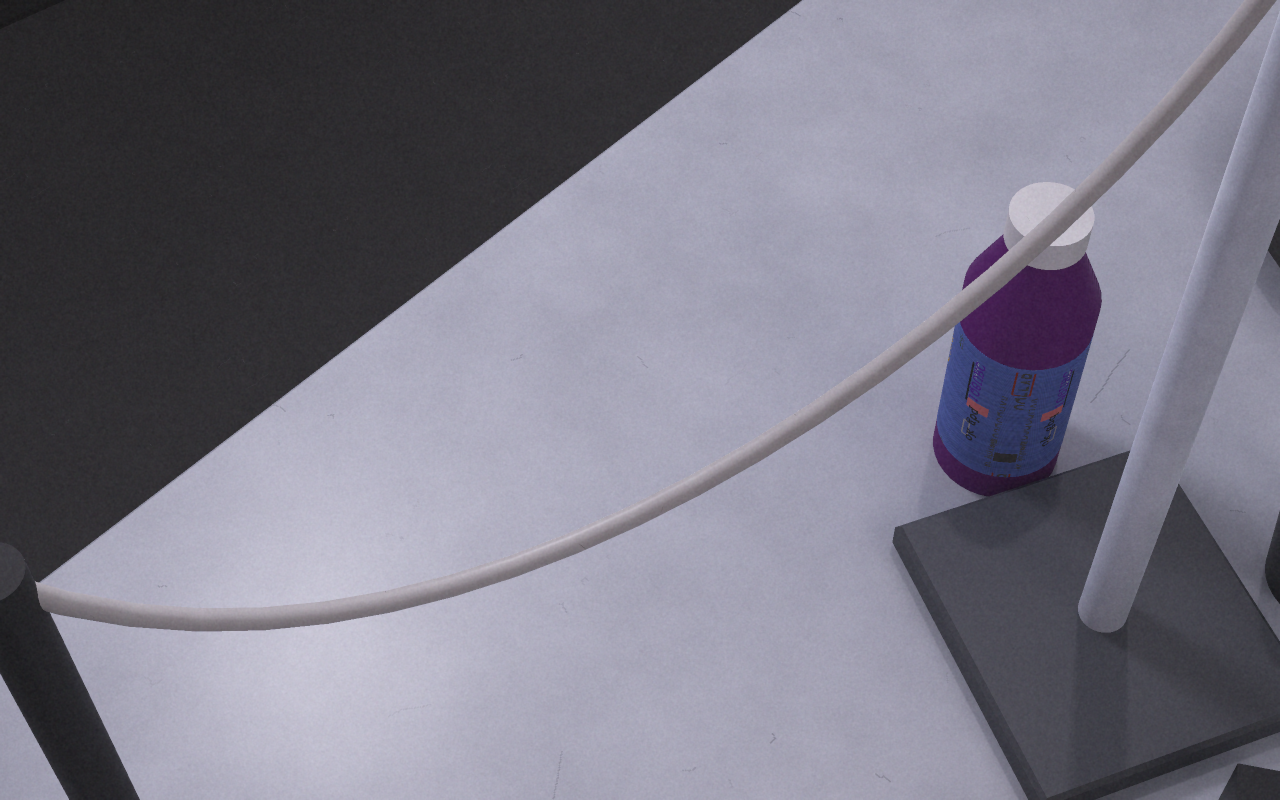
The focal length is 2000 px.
The bottle located at x=1019, y=355 is at a depth of 73 cm.
Along the camera's viewing axis, point x=1226, y=40 is 51 cm out.
The vector from point x=1226, y=40 to the bottle located at x=1019, y=355 has a length of 24 cm.
